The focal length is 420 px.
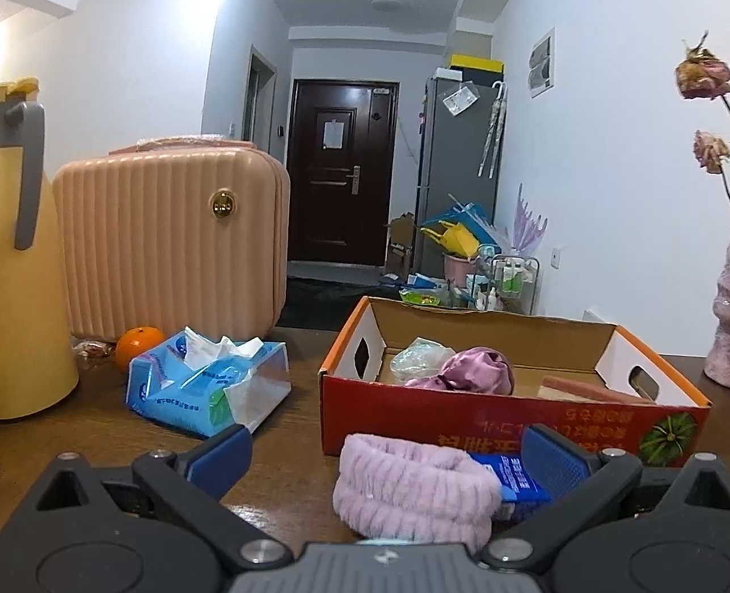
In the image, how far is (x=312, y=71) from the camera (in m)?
4.292

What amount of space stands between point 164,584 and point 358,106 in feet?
15.996

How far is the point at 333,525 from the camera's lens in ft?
0.793

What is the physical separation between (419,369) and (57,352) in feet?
1.166

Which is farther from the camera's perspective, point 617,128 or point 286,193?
point 617,128

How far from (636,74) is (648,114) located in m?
0.183

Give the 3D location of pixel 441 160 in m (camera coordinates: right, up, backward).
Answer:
(0.531, 0.972, -2.874)

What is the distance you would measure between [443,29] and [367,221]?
7.606ft

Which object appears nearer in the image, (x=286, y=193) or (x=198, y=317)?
(x=198, y=317)

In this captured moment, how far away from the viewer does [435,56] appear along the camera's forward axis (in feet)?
13.644

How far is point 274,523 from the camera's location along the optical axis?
0.783ft

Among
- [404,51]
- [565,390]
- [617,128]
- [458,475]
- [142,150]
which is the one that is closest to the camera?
[458,475]

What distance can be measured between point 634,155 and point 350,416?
52.38 inches

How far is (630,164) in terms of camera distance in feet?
3.817

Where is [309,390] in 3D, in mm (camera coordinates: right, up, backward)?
(-56, -95, -421)

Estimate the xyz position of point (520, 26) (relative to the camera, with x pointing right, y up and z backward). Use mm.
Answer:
(1002, 1831, -2290)

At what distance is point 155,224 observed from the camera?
423 mm

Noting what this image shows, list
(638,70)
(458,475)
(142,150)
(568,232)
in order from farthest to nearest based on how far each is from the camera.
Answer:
(568,232)
(638,70)
(142,150)
(458,475)

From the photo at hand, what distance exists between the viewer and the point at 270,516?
0.802 feet

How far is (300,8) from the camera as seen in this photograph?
3434 mm

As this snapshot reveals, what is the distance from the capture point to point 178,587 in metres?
0.045

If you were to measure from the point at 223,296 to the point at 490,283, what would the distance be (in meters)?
1.783

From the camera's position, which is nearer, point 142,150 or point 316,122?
point 142,150
